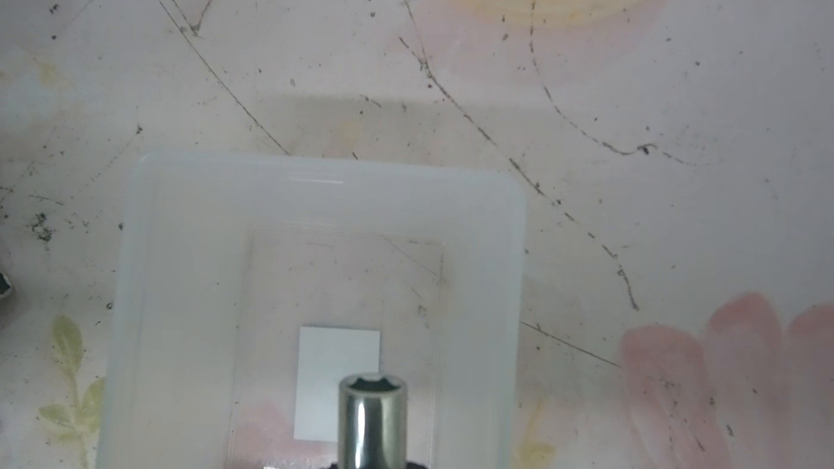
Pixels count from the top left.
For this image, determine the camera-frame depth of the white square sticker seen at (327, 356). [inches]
The depth is 6.9 in.
